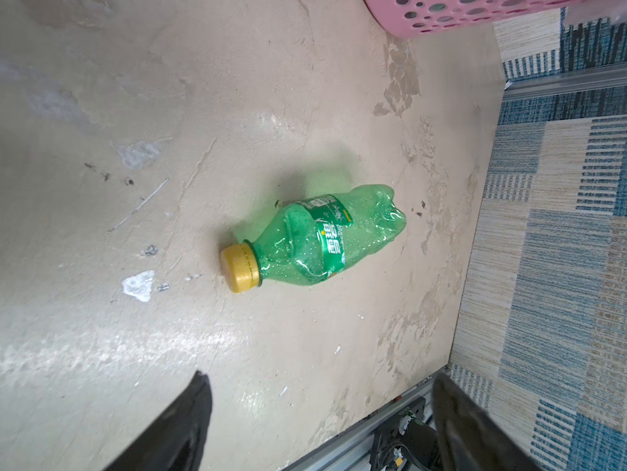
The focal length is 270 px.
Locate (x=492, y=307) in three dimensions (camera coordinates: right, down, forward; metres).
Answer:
(0.460, 0.172, 0.685)

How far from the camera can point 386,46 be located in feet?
0.966

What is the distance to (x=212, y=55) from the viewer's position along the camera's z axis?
16.9cm

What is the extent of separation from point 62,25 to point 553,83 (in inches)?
36.47

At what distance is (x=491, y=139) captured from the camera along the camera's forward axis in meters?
0.666

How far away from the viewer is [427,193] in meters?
0.434

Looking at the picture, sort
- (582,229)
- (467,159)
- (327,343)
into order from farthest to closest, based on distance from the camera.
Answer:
1. (582,229)
2. (467,159)
3. (327,343)

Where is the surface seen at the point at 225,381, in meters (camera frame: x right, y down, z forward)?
(-0.068, 0.106, 0.215)

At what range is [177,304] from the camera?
0.179m

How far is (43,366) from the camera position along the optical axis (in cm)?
13.8

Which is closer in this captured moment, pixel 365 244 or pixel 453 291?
pixel 365 244

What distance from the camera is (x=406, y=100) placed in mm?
343

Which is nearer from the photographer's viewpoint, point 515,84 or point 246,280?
point 246,280

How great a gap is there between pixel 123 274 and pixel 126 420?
0.281 feet

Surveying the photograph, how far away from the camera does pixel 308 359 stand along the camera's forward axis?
283mm

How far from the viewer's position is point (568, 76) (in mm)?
631

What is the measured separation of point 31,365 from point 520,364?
32.62 inches

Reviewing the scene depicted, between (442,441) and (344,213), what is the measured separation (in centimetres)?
14.2

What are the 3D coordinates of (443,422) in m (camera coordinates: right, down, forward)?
(0.042, 0.055, 0.086)

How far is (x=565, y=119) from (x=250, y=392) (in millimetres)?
881

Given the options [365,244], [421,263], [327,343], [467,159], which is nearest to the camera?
[365,244]

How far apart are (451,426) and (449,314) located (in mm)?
635
